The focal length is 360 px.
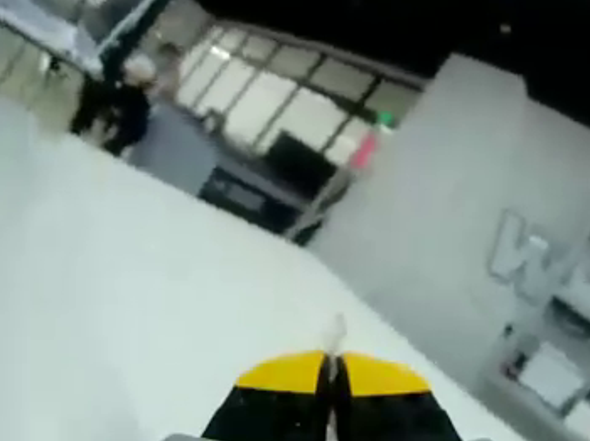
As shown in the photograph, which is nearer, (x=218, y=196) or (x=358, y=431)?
(x=358, y=431)

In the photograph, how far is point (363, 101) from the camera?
3.59 m

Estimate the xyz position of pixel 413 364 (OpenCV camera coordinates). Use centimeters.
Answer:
(26.6, 33.7, 74.3)

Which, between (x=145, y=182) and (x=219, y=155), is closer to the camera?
(x=145, y=182)

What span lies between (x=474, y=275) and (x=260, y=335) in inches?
83.58

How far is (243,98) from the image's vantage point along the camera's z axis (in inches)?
176.12

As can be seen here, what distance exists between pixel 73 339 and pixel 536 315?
94.04 inches

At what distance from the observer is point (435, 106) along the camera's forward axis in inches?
106.27

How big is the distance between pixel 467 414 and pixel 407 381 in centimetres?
72.7

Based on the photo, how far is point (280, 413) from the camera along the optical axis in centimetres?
7.9

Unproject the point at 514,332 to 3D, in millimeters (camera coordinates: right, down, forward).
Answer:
(1373, 749, 1884)

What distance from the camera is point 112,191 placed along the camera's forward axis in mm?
500

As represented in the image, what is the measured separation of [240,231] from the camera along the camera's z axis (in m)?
0.82

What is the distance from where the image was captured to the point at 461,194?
93.58 inches

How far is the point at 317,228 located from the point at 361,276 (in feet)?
1.91

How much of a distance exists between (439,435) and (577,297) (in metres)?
2.35

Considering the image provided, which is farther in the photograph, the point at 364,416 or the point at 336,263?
the point at 336,263

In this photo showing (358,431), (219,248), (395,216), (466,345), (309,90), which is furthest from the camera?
(309,90)

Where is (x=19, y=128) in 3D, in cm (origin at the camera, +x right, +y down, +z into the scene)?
(-41.1, -12.2, 39.9)

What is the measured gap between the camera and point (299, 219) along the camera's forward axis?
9.778 feet

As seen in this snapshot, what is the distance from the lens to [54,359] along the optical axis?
19.2 centimetres

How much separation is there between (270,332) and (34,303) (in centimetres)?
31.7

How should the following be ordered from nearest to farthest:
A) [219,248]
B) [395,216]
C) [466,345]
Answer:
[219,248] → [466,345] → [395,216]
